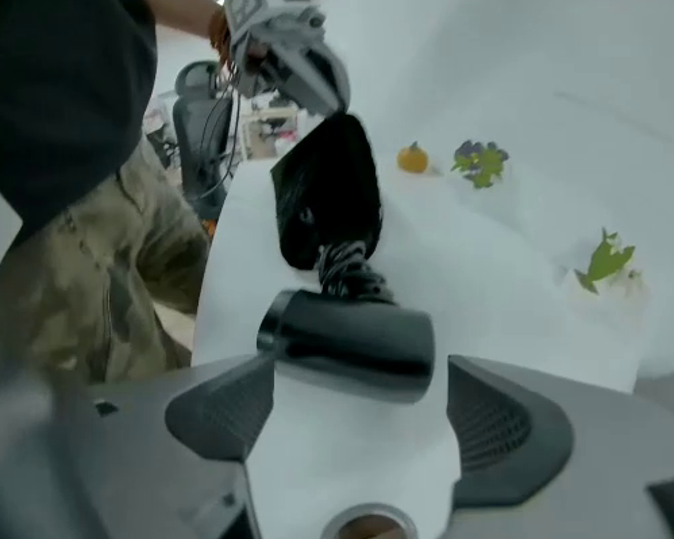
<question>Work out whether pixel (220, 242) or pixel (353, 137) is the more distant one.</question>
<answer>pixel (220, 242)</answer>
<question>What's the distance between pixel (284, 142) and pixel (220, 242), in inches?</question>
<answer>95.0</answer>
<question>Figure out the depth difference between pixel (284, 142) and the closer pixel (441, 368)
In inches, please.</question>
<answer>77.6</answer>
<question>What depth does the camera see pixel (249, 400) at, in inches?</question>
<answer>2.7</answer>
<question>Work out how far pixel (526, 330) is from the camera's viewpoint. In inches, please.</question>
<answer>7.7</answer>
